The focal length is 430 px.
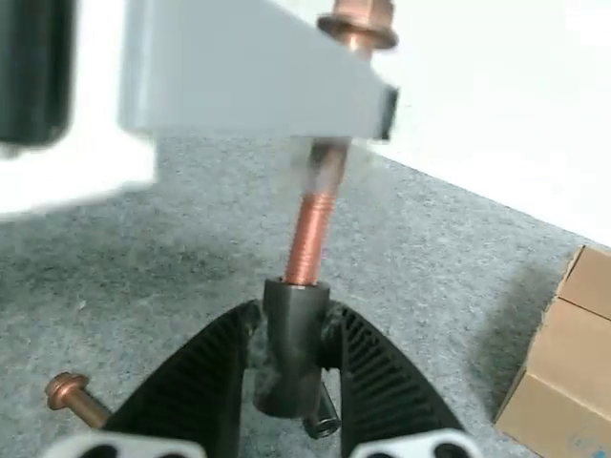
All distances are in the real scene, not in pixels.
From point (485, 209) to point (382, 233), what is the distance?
132 mm

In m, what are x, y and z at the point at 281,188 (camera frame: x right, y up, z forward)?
(-0.036, 0.042, 0.444)

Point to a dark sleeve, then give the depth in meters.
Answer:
[295,347], 0.110 meters

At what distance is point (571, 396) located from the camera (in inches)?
8.21

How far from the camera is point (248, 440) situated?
222mm

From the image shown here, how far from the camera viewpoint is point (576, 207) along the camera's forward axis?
42.2 cm

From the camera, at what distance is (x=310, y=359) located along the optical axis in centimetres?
11.2

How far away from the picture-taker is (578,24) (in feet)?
1.197

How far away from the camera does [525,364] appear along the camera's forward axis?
219 mm

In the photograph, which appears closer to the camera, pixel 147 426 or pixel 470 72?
pixel 147 426

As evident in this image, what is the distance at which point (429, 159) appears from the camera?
501mm

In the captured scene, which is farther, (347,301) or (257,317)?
(347,301)

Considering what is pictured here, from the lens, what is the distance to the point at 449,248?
0.384 metres

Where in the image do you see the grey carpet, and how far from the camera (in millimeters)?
(144,277), 313 millimeters

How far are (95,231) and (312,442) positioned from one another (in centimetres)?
24.5

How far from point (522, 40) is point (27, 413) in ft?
1.530

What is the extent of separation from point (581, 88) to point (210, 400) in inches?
16.58

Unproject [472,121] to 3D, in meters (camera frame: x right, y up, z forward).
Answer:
(0.164, 0.113, 0.453)

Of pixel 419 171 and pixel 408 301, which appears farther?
pixel 419 171
